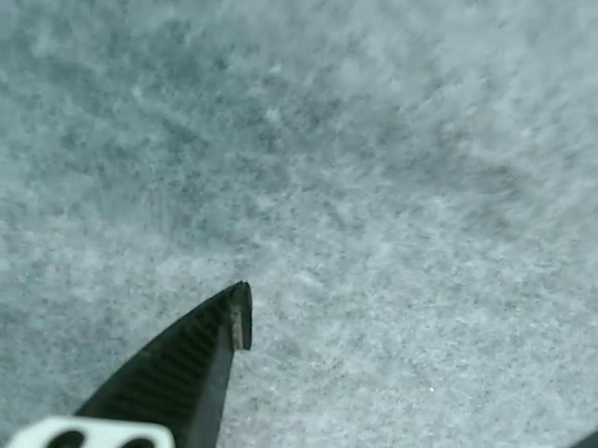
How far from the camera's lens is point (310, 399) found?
15.7 centimetres

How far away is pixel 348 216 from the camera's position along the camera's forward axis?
14.3 centimetres

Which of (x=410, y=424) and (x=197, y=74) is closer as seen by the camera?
(x=197, y=74)

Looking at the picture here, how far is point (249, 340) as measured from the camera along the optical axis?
0.403 feet

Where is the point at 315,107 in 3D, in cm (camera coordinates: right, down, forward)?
(0.7, -3.6, 13.3)

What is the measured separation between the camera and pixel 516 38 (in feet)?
0.441

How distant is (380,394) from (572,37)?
0.455 ft

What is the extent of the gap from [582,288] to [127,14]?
0.180 m

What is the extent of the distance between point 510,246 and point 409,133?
0.056 metres

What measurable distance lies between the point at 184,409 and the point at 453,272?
10.5cm

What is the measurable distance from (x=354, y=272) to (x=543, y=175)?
0.237ft

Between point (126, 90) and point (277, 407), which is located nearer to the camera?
point (126, 90)

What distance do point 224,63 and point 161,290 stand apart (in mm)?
77

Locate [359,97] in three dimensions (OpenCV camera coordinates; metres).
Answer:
(0.021, -0.039, 0.134)

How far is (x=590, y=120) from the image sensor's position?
142 mm

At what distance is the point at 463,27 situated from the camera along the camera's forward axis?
5.21 inches

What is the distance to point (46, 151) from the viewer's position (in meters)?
0.130

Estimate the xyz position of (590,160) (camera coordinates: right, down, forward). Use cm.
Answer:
(10.2, -2.1, 14.5)

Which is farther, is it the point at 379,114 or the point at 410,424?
the point at 410,424

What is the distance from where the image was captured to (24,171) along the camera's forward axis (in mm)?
131

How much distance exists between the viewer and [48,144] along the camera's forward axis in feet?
0.425
